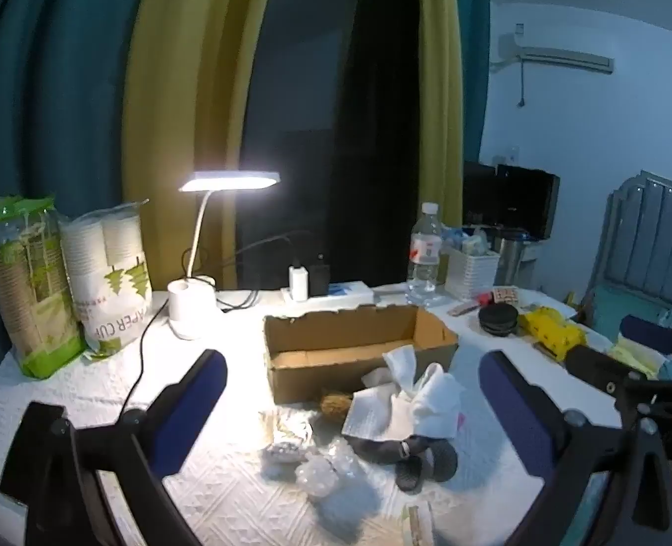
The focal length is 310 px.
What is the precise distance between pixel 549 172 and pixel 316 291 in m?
2.09

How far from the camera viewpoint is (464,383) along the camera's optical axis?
0.40 m

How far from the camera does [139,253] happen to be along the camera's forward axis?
0.42 m

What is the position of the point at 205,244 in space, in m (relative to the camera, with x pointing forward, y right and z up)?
(0.711, -0.327, 0.071)

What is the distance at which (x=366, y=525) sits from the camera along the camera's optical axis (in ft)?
0.68

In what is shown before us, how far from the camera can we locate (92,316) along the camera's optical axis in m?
0.35

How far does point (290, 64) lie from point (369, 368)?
3.168 feet

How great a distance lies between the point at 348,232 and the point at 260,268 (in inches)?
14.69

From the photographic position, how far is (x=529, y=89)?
65.05 inches

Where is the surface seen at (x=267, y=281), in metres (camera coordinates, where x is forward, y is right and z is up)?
(1.062, -0.245, -0.030)

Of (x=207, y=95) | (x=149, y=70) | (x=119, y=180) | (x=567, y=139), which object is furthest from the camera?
(x=567, y=139)

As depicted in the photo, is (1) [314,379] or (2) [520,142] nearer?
(1) [314,379]

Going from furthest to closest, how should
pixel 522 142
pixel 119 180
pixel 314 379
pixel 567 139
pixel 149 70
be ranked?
1. pixel 522 142
2. pixel 567 139
3. pixel 119 180
4. pixel 149 70
5. pixel 314 379

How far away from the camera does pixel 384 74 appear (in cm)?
106.3

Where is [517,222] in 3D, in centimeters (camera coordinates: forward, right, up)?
(173.9, 120.2, 33.3)

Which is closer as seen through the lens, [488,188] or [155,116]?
[155,116]

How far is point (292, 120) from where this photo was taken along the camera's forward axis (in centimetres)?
91.1

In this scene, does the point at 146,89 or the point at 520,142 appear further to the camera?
the point at 520,142

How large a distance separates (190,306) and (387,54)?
1.23m

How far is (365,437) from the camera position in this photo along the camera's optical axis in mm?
282

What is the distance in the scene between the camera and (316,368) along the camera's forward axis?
13.30 inches

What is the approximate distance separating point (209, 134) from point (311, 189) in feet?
1.54

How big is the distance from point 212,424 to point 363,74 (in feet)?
4.01
